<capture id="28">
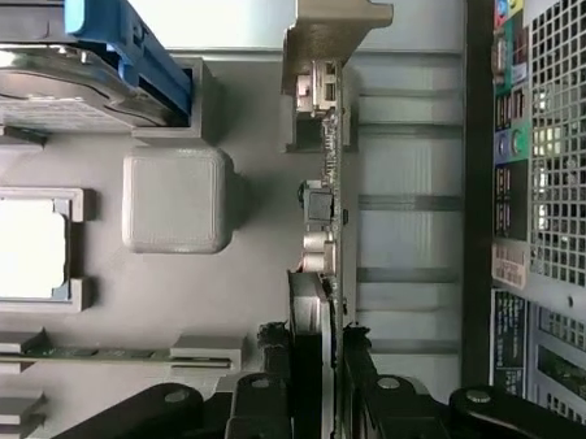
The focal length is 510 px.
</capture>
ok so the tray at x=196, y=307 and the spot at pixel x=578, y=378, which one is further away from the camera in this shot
tray at x=196, y=307

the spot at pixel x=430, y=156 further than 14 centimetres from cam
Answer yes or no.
yes

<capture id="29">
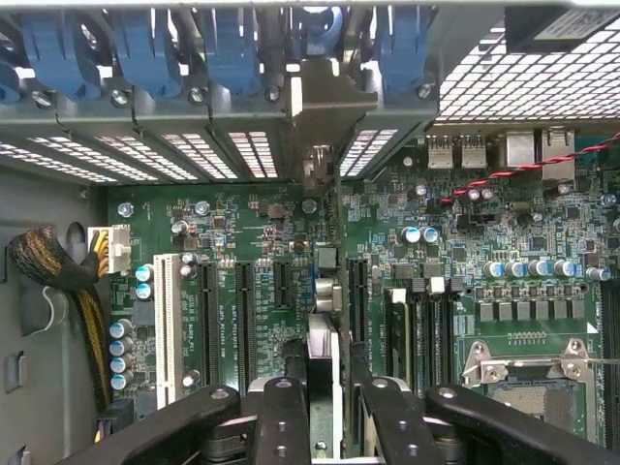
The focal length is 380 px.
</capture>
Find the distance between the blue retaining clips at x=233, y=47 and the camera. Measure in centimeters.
8.8

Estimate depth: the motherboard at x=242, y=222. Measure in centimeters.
21.1

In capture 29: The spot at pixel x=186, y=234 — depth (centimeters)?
21.0

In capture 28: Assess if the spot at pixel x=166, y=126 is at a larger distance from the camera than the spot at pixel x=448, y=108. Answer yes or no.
no

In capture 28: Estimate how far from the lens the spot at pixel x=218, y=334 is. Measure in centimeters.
27.8

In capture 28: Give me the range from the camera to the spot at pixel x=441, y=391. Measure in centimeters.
28.4

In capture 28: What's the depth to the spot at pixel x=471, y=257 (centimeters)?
26.8

